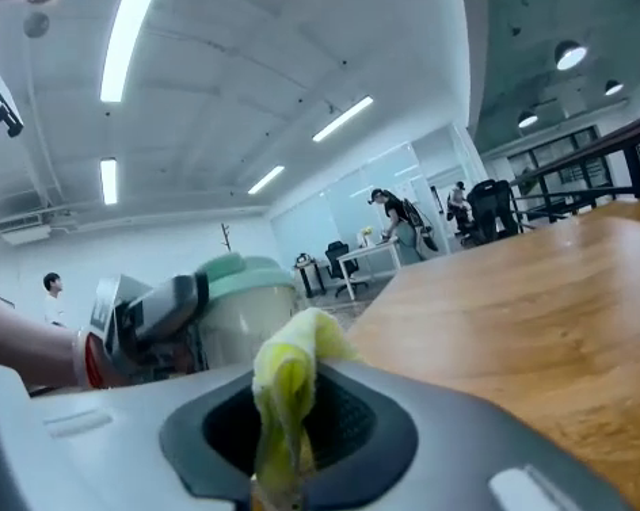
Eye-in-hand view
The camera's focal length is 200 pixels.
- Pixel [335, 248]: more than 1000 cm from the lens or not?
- No.
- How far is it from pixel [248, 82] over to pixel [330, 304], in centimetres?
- Approximately 382.4 cm.
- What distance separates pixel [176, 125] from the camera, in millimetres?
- Approximately 2559 mm.
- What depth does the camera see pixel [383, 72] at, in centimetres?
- Approximately 290.9 cm.
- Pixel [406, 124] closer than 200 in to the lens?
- Yes.
